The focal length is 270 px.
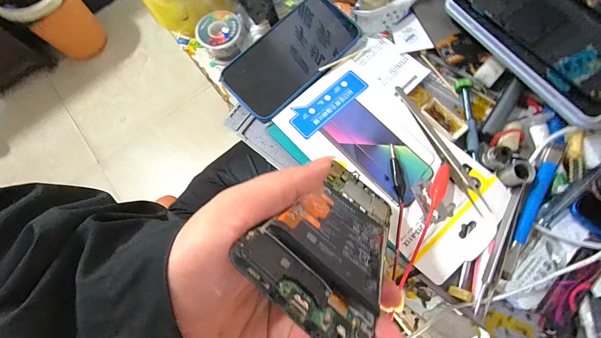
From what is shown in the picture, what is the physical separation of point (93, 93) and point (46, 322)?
145.9cm

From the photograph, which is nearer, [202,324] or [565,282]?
[202,324]

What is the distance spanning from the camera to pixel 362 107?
0.296m

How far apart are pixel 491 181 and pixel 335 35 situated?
0.233m

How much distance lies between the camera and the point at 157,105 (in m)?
1.161

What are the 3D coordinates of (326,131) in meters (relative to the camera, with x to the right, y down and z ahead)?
(0.028, -0.041, 0.289)

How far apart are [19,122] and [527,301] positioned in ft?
5.710

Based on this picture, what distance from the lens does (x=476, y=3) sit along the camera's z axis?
11.25 inches

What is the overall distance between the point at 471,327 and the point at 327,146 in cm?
21.3

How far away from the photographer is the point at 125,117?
1.154 m

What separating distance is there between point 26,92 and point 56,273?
159.8cm

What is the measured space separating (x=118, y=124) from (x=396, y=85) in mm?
1235

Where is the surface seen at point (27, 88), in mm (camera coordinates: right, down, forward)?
(-1224, -362, 1194)

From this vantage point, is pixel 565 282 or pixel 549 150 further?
pixel 549 150

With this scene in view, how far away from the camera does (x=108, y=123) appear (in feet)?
3.800

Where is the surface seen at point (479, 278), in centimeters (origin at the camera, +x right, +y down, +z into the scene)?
(16.2, 9.9, 24.2)

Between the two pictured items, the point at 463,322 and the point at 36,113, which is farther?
the point at 36,113

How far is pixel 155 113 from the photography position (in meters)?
1.159

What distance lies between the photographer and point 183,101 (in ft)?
3.761

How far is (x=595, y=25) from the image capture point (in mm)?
257

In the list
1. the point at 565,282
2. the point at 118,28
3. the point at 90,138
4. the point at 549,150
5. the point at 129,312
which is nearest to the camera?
the point at 129,312

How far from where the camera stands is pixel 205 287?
4.60 inches

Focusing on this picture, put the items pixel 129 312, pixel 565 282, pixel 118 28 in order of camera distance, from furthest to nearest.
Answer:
pixel 118 28 → pixel 565 282 → pixel 129 312
